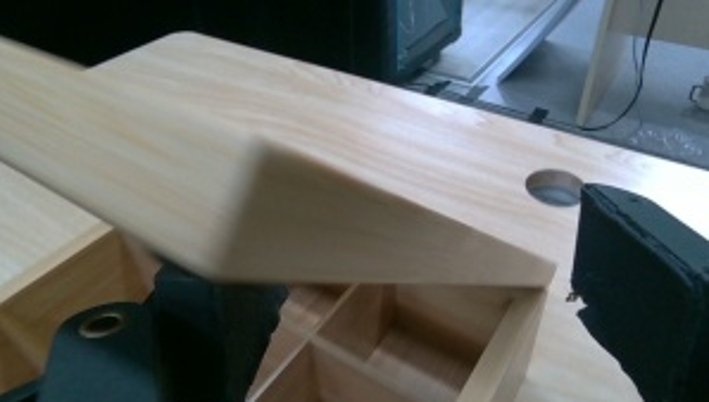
the surface at x=239, y=327 to the surface at x=139, y=67 dist (cm) ... 64.7
the surface at x=139, y=67 z-depth (cm) ... 64.5
front-most of the surface at x=324, y=15, the surface at x=108, y=310 ... surface at x=108, y=310
camera range to the surface at x=657, y=139 (cm) ... 167.6
